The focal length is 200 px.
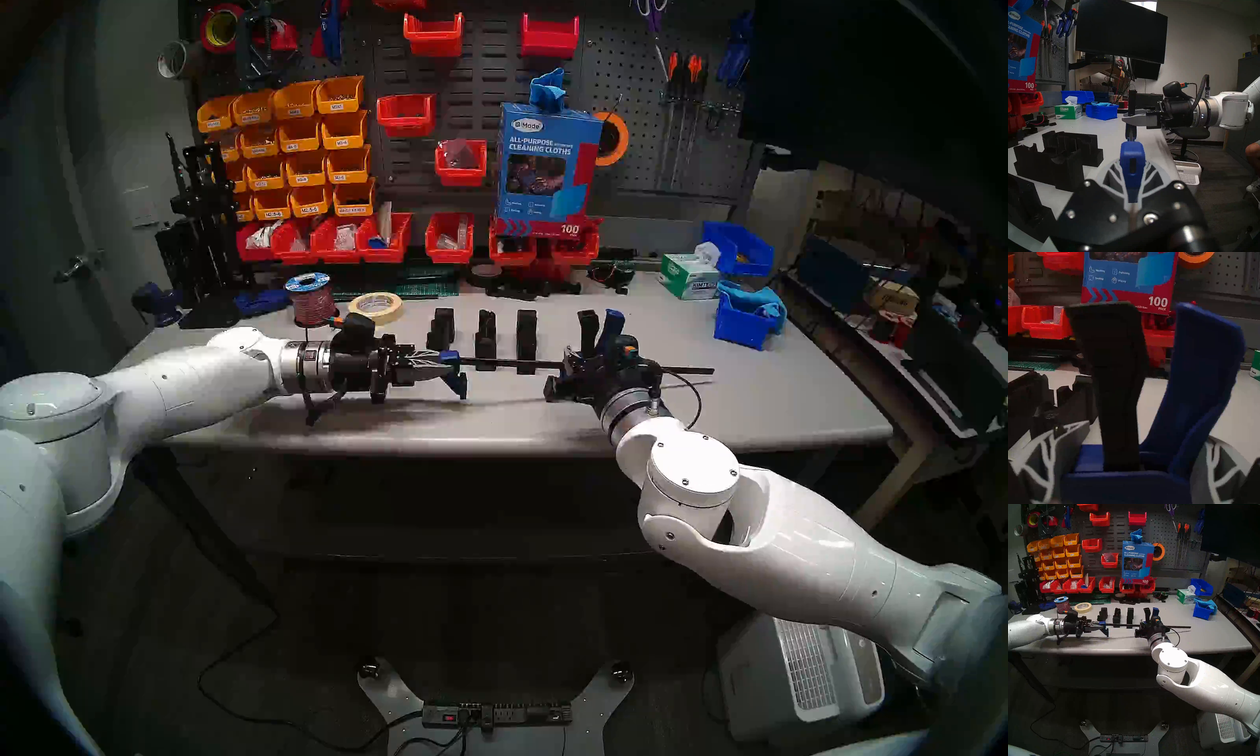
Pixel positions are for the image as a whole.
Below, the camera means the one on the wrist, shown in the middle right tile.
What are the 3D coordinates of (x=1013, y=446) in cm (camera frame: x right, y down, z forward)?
(-14.0, 7.9, 21.2)

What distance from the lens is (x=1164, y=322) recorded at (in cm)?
40.2

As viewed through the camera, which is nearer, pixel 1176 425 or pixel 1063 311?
pixel 1176 425

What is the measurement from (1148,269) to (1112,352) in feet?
1.12

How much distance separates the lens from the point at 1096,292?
0.38m

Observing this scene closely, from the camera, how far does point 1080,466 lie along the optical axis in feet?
0.33

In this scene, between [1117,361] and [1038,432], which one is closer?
[1117,361]

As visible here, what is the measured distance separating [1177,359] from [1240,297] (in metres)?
0.59

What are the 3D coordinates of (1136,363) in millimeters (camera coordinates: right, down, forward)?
(1, -6, 79)

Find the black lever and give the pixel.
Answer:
(1114,373)

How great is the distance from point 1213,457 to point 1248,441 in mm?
208

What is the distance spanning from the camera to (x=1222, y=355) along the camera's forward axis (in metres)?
0.08

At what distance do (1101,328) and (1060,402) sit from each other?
0.570ft

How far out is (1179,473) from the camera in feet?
0.32

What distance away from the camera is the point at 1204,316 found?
3.04 inches

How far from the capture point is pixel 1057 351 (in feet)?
2.29

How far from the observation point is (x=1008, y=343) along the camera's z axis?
27.28 inches

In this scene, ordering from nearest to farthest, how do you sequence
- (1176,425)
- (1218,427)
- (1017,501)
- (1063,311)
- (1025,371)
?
(1017,501) < (1176,425) < (1218,427) < (1063,311) < (1025,371)
